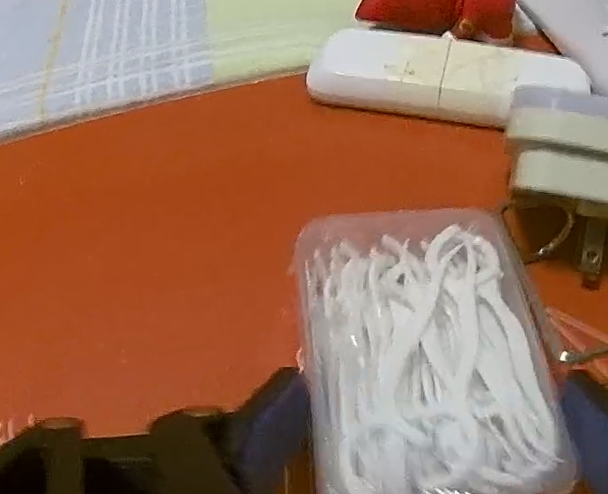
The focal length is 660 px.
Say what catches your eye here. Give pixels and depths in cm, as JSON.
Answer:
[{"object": "orange printed board", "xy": [100, 236], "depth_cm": 22.1}]

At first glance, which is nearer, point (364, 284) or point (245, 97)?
point (364, 284)

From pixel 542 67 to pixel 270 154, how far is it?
114 mm

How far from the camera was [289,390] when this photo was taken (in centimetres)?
13.9

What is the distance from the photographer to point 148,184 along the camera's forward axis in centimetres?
23.5

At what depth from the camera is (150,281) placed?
207 mm

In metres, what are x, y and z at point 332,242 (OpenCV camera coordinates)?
(0.007, -0.001, 0.175)

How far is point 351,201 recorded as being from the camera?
0.224m

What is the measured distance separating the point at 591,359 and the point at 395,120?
121 mm

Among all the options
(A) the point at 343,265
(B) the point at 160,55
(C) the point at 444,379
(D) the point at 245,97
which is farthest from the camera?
(B) the point at 160,55

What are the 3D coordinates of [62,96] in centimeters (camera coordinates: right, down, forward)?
(-10.9, -6.4, 27.2)

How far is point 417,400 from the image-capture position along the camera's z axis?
146 mm

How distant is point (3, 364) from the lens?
0.623ft

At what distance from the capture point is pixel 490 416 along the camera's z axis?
142 mm

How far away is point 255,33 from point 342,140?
3.37 inches

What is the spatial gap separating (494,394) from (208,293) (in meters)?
0.096

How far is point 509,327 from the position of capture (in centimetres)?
15.5

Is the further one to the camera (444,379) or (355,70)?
(355,70)
